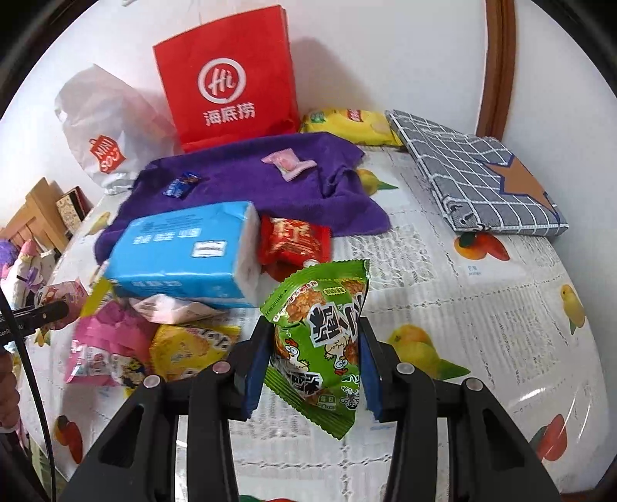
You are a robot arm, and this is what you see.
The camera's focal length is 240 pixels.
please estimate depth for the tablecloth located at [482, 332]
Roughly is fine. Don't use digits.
one hundred sixty-five millimetres
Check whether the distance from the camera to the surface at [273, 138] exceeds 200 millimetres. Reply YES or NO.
YES
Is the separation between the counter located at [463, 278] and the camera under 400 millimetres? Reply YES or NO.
YES
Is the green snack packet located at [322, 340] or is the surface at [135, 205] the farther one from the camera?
the surface at [135, 205]
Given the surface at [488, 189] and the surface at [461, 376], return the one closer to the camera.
the surface at [461, 376]
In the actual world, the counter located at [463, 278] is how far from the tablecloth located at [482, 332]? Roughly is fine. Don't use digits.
fifty-nine millimetres
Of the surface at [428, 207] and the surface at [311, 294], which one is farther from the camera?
the surface at [428, 207]
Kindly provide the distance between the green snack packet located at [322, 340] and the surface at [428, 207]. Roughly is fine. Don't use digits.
two hundred forty-nine millimetres
